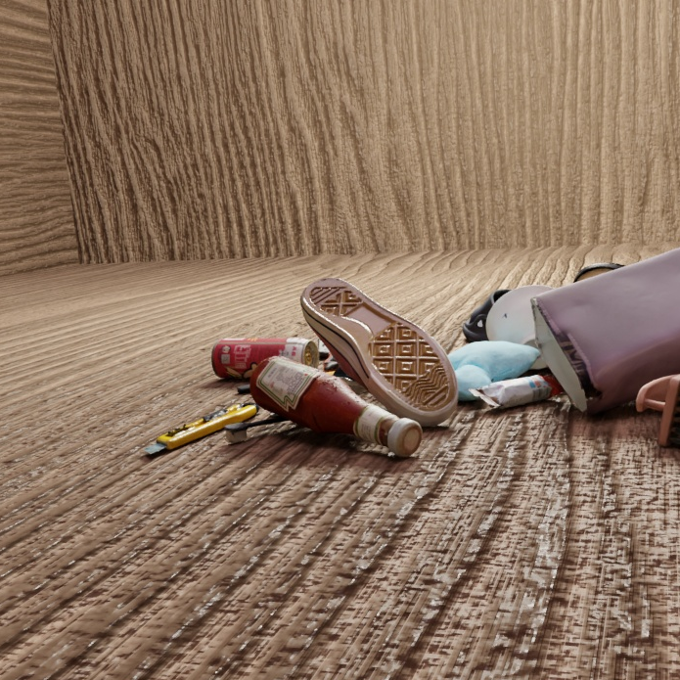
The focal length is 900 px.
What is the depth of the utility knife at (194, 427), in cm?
92.8
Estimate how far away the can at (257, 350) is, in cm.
117.6
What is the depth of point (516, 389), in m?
0.959
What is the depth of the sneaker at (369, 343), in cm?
97.6
